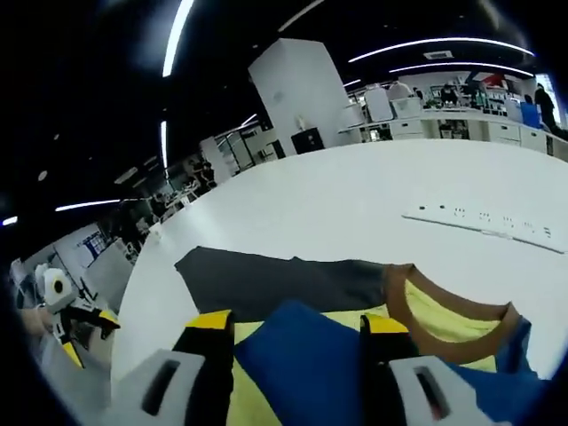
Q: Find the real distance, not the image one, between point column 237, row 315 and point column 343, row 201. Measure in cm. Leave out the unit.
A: 27.3
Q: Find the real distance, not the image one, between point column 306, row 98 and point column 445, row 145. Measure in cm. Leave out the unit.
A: 235.4
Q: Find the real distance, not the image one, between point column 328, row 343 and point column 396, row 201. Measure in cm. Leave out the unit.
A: 24.8
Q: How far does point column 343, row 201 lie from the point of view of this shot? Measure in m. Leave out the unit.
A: 0.351
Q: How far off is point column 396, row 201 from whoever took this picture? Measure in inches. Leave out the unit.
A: 10.9
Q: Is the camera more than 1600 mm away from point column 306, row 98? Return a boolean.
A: True
